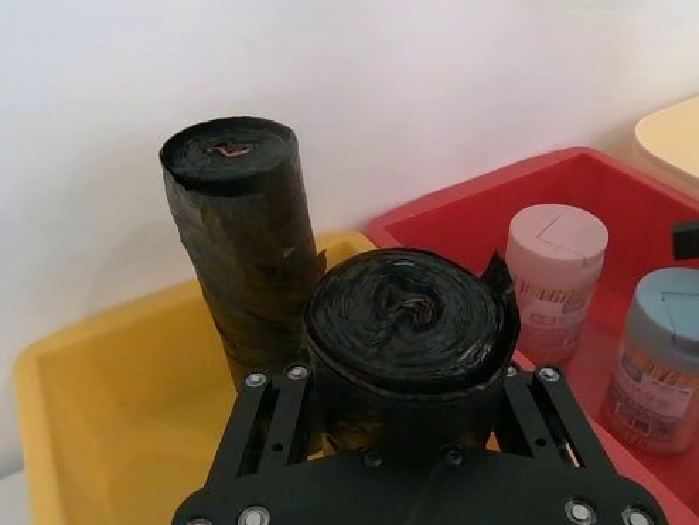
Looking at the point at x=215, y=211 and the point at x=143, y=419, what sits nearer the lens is the point at x=215, y=211.
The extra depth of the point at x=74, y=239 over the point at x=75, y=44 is 4 cm.
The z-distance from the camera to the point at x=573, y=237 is 28 cm.
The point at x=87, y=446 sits 28 cm from the camera.
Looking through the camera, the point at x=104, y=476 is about 28 cm away.
